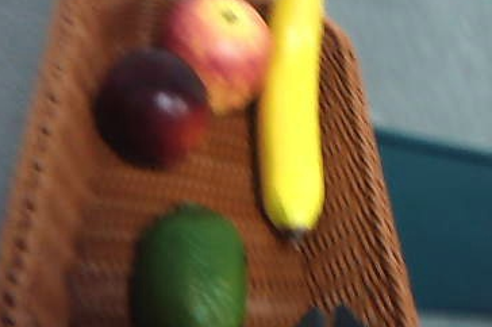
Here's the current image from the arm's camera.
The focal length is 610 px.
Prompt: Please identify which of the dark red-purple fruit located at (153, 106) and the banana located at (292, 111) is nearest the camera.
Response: The dark red-purple fruit

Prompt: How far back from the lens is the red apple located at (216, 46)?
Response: 0.363 m

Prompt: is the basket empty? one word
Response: No

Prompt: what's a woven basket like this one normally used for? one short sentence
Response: It's used for holding or carrying things like fruit.

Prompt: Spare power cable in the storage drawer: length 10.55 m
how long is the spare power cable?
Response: 10.55 m

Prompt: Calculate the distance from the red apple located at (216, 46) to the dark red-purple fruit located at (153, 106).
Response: 0.060 m

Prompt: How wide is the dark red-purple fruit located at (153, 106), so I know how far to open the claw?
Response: 0.059 m

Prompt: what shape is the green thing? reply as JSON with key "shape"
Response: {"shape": "oval"}

